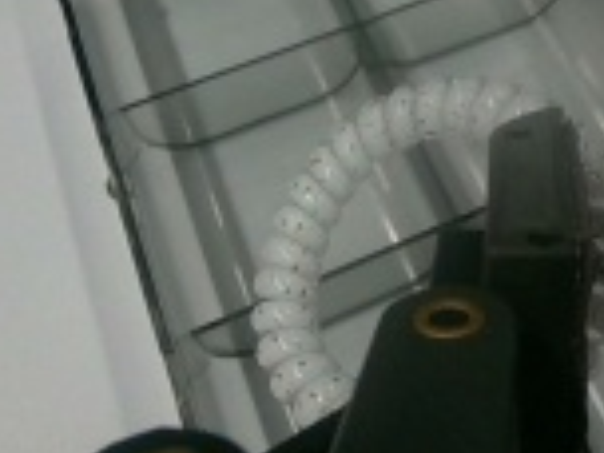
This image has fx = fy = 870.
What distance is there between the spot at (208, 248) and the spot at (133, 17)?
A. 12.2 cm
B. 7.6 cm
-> B. 7.6 cm
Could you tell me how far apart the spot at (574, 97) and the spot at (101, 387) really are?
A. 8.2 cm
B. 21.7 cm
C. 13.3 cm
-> C. 13.3 cm
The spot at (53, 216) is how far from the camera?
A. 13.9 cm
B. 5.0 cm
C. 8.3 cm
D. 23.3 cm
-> D. 23.3 cm
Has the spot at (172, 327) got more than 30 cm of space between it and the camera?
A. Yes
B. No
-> B. No
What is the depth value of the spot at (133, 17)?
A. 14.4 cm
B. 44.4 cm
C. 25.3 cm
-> C. 25.3 cm
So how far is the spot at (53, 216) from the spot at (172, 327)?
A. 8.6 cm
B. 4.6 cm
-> B. 4.6 cm
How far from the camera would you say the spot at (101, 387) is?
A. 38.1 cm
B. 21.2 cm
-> B. 21.2 cm
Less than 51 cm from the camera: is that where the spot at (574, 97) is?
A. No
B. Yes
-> B. Yes
